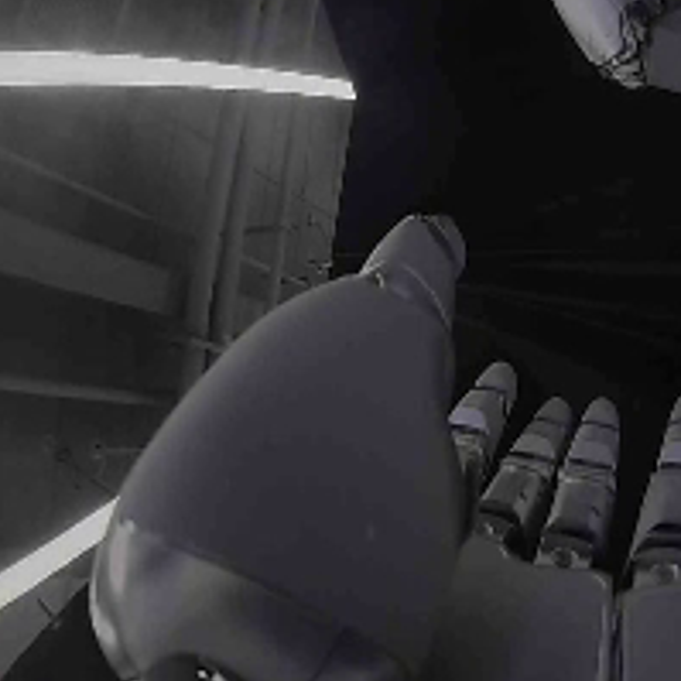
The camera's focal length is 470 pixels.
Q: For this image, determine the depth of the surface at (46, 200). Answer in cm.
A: Roughly 207.8cm.
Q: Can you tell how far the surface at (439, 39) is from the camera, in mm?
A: Roughly 1302mm.
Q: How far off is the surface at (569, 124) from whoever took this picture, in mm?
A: Roughly 1128mm.
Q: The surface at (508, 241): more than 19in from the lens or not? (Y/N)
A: Y.
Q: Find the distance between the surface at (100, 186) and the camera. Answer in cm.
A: Roughly 230.7cm.
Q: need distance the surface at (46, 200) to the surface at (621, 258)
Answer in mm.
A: Roughly 2452mm.
